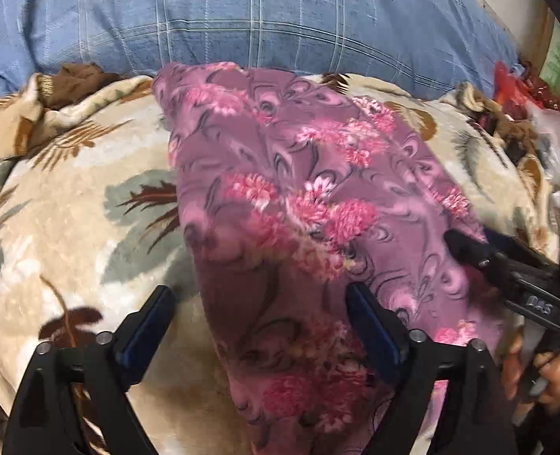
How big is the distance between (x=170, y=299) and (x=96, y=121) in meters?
0.25

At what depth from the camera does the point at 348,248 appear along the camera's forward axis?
11.6 centimetres

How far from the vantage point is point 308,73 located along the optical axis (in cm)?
34.4

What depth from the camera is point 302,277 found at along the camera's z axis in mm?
103

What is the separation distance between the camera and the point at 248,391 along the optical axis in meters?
0.09

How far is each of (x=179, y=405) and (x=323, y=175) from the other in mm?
146

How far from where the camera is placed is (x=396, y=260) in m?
0.11

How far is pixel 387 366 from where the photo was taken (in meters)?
0.07

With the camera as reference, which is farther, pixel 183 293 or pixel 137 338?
pixel 183 293

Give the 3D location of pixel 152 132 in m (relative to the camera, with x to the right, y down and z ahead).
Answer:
(-0.119, -0.090, 0.191)

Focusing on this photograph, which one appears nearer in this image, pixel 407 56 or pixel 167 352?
pixel 167 352

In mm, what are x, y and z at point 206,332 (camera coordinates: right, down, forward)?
(-36, 53, 108)

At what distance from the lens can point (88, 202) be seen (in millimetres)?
139

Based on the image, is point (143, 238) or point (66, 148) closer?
point (143, 238)

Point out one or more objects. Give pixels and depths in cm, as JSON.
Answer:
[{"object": "leaf-patterned blanket", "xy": [55, 239], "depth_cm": 11.9}, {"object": "purple floral garment", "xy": [310, 200], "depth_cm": 12.8}]

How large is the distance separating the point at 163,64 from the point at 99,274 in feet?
1.04

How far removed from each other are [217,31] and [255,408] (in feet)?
1.36

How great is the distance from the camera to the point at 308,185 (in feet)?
0.43
